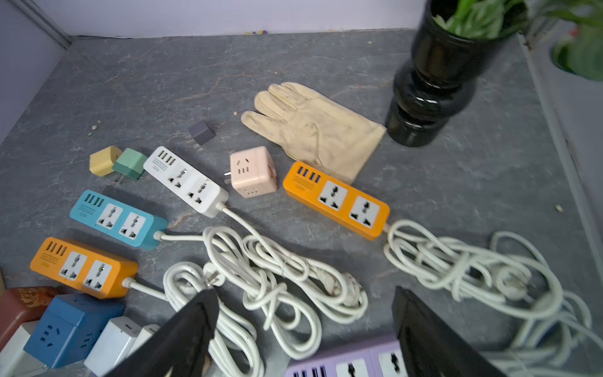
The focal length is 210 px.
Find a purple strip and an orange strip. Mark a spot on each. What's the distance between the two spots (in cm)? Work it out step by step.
Purple strip: pixel (343, 362), depth ≈ 24.9 cm
Orange strip: pixel (336, 199), depth ≈ 31.1 cm
Difference in the image plane ≈ 17.6 cm
Depth difference = 31.1 − 24.9 = 6.2 cm
Total distance = √(difference in the image plane² + depth difference²) = √(17.6² + 6.2²) = 18.7 cm
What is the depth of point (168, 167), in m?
0.365
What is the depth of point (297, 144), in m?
0.383
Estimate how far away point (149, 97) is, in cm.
48.3
